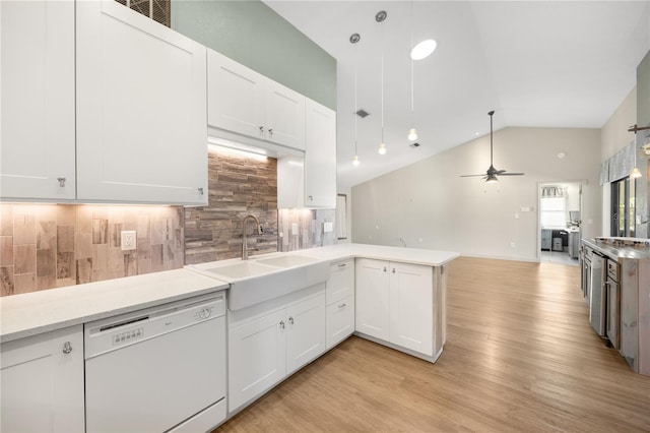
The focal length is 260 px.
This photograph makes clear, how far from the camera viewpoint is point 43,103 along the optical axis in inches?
46.2

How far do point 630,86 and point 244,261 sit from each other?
19.7 feet

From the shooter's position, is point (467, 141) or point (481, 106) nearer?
point (481, 106)

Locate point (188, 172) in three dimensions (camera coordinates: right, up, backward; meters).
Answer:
(-0.87, 0.28, -1.68)

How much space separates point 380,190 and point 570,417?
26.0 feet

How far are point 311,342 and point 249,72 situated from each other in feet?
7.16

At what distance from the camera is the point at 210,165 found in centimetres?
210

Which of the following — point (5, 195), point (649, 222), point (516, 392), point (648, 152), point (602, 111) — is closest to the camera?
point (5, 195)

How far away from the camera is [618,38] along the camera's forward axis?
2959mm

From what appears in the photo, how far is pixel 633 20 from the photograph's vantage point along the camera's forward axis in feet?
8.85

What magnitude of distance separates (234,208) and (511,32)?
3733 millimetres

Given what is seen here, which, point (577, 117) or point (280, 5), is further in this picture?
point (577, 117)

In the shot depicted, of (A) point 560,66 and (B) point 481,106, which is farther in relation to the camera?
(B) point 481,106

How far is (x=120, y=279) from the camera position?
5.36ft

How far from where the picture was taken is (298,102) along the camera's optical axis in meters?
2.42

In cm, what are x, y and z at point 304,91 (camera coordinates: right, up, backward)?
(-23, 135, -287)

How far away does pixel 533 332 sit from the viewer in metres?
2.89

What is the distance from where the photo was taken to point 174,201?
162 centimetres

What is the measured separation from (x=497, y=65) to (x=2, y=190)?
5.16 m

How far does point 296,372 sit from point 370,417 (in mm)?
696

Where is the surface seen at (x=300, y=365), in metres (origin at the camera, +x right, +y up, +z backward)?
(-0.20, -1.17, -2.07)

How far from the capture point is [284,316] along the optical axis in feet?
6.32

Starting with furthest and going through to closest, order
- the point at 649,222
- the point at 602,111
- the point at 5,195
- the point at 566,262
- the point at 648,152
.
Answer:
the point at 566,262, the point at 602,111, the point at 649,222, the point at 648,152, the point at 5,195
